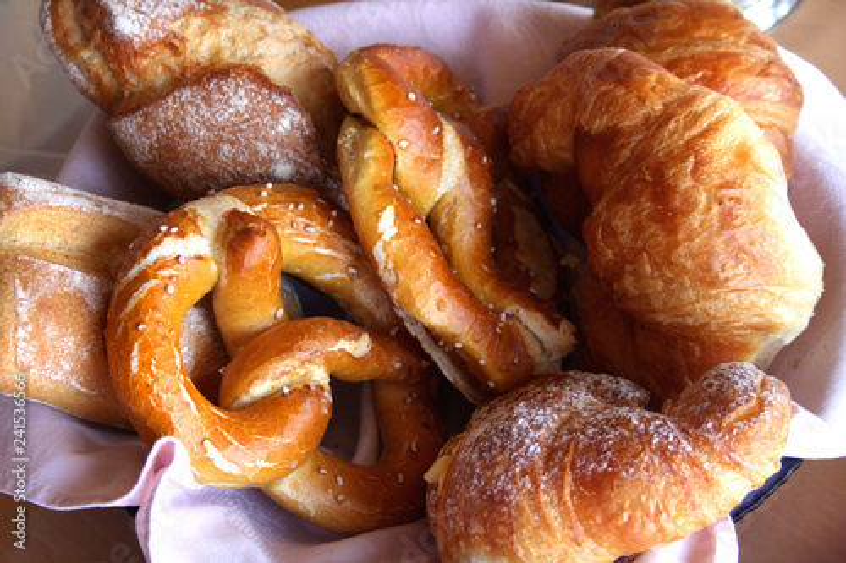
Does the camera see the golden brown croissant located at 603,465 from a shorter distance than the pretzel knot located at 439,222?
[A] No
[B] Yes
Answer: [B]
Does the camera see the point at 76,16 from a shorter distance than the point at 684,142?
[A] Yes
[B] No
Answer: [B]
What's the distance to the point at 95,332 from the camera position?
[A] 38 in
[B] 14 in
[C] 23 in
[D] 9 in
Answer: [B]
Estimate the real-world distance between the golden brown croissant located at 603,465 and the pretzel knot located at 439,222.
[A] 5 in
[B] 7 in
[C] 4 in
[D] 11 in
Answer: [A]
